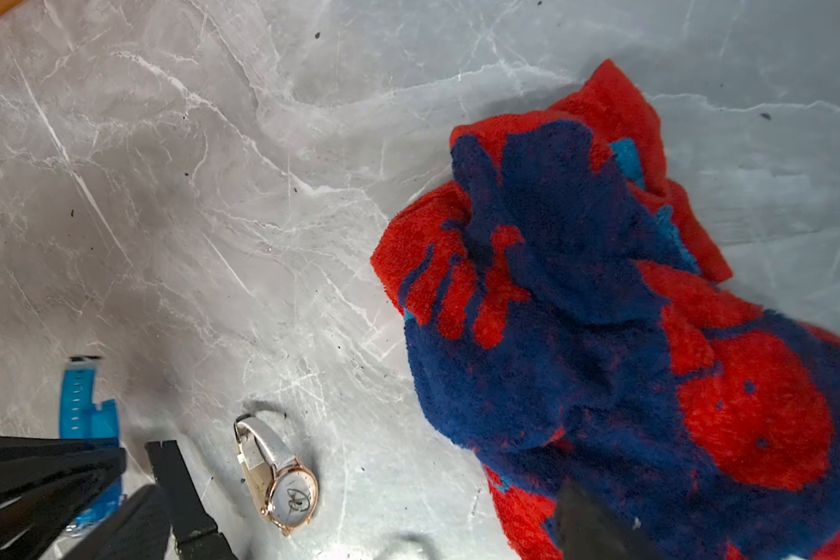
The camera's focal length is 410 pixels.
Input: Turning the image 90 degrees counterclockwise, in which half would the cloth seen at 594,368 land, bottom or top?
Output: top
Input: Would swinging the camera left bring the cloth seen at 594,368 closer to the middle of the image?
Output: no
